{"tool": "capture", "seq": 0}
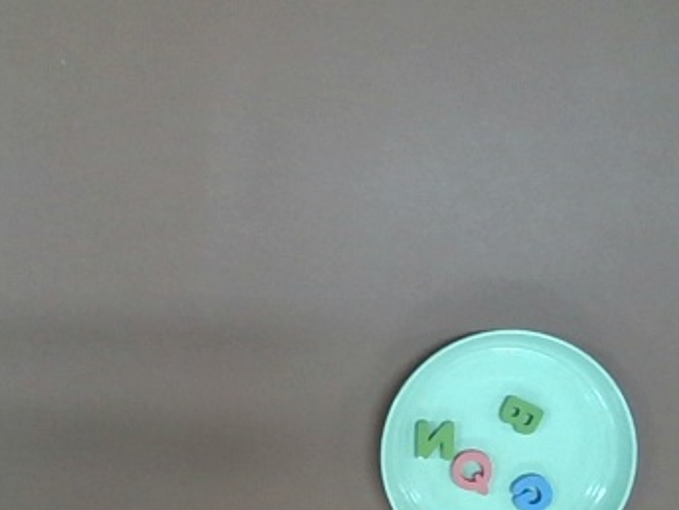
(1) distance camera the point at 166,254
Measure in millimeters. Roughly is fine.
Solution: Depth: 610 mm.
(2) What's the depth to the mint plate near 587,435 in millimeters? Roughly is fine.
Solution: 606 mm or so.
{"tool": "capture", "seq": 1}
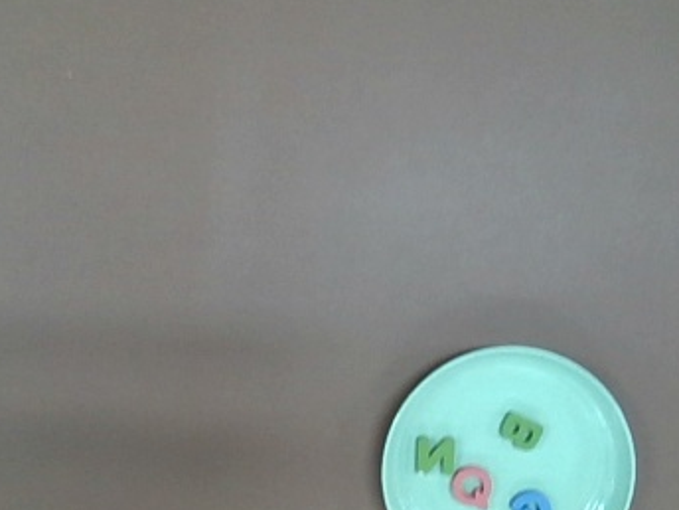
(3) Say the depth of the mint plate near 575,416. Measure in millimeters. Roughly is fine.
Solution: Estimated at 611 mm.
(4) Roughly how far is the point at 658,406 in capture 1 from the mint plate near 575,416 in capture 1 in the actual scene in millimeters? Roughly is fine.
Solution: Approximately 68 mm.
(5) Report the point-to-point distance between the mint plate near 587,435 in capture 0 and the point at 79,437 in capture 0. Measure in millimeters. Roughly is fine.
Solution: That's roughly 412 mm.
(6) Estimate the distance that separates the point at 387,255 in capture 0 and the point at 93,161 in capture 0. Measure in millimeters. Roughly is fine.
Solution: I get 246 mm.
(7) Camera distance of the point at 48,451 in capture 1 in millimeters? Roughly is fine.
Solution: Roughly 609 mm from the viewpoint.
